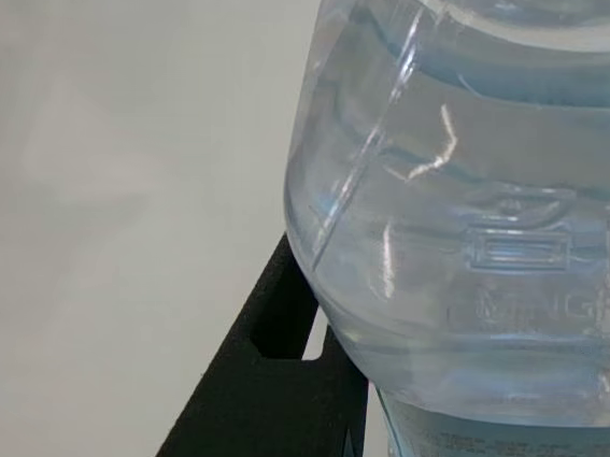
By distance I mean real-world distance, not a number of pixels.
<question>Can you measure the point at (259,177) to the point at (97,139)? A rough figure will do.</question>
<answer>about 0.09 metres</answer>
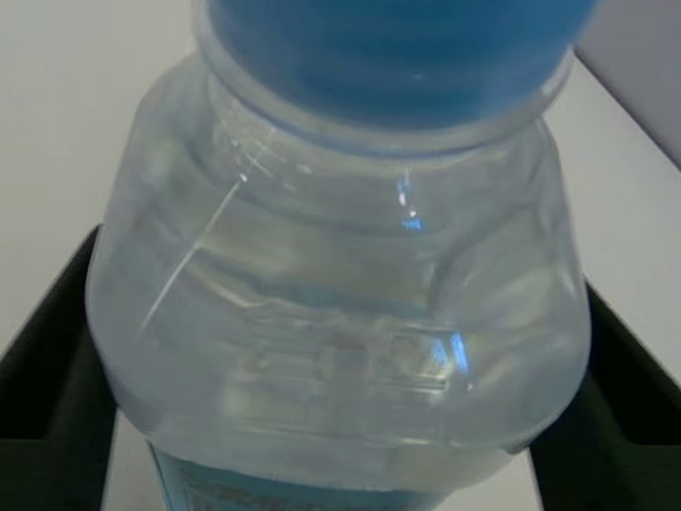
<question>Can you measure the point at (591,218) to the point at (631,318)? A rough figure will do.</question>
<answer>about 0.05 metres</answer>
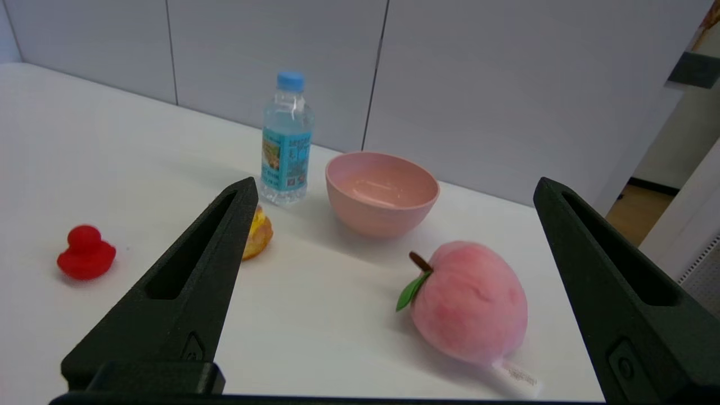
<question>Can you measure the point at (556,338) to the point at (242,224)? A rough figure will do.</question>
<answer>about 0.38 metres</answer>
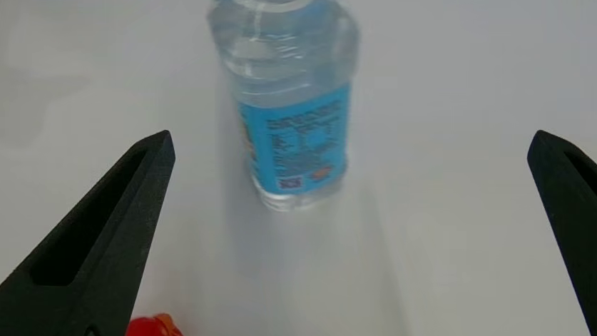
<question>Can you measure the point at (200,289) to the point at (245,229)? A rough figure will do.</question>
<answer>about 0.05 metres</answer>
